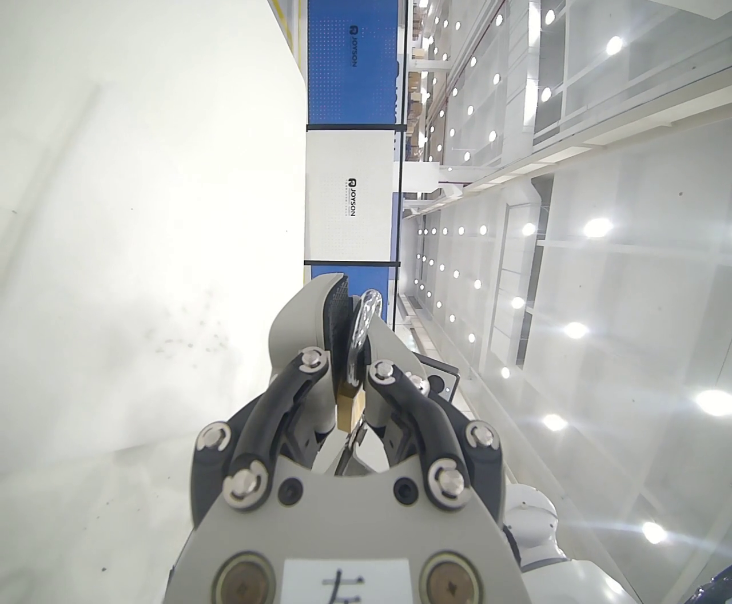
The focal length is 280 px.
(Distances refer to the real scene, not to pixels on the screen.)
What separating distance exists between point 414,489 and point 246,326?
33.9 centimetres

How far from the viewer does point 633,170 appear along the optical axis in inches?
122.78

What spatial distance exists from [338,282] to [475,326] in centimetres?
680.5

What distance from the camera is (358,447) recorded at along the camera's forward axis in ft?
0.513

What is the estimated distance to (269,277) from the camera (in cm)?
44.0

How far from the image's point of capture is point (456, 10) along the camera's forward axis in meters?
5.154

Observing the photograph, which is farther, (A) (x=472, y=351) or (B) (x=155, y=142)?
(A) (x=472, y=351)

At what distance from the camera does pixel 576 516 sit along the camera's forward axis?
369.2 cm

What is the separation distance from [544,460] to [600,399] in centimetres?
153.4

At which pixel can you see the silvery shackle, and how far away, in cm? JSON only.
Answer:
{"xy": [366, 309], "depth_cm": 11.7}

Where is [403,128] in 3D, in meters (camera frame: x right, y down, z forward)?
(0.474, -1.742, 2.699)

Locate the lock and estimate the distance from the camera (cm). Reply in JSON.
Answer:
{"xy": [349, 408], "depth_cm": 12.1}

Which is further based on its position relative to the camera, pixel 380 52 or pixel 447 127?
pixel 447 127

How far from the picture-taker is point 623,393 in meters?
3.255

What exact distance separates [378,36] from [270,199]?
3.169m

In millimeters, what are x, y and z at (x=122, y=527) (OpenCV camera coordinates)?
(-161, 156, 171)

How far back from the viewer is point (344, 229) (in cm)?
292.2

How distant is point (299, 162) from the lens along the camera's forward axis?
1.848 ft

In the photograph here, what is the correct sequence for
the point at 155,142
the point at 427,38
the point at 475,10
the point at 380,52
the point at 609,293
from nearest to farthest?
the point at 155,142 → the point at 380,52 → the point at 609,293 → the point at 475,10 → the point at 427,38
